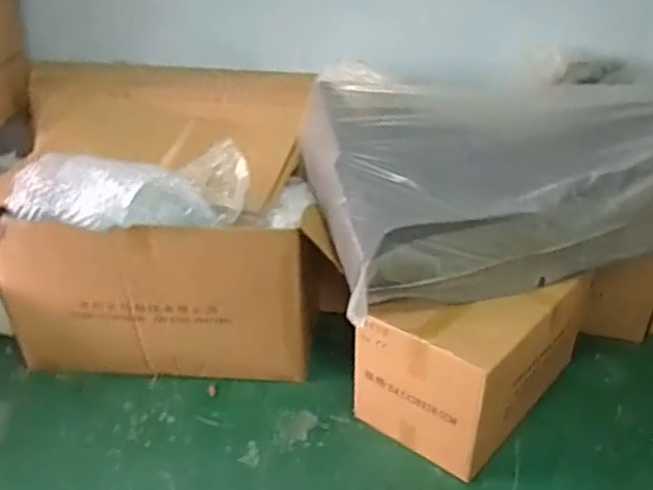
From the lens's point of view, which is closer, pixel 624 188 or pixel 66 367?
pixel 624 188

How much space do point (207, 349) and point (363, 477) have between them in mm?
547

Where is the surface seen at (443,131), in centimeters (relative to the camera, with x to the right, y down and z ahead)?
(33.2, -31.0, 183.4)

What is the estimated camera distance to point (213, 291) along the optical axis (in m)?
1.740

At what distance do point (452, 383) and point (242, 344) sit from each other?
2.030ft

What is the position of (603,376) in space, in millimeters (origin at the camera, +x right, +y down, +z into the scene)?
(843, 400, 1862)

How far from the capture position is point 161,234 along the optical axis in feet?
5.506

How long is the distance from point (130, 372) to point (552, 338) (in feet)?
3.767

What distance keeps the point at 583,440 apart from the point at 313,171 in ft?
3.377

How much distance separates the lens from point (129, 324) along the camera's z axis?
176.2cm

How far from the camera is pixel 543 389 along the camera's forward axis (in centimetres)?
177.5

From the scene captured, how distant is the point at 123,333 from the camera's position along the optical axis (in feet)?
5.827

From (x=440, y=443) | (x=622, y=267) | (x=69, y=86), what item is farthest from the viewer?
(x=69, y=86)

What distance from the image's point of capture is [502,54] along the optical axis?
78.28 inches

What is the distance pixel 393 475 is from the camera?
158.3 cm

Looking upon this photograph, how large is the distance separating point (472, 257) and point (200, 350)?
0.780 metres

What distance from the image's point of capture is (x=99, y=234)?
168.6 cm

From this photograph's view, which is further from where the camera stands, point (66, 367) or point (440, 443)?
point (66, 367)

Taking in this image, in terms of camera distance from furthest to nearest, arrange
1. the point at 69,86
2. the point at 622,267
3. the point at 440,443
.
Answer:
1. the point at 69,86
2. the point at 622,267
3. the point at 440,443

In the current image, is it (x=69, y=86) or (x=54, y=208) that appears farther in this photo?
(x=69, y=86)

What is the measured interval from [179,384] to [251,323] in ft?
0.928

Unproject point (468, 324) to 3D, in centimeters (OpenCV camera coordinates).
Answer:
(33.8, 18.9, 150.6)

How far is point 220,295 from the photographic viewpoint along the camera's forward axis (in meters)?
1.737
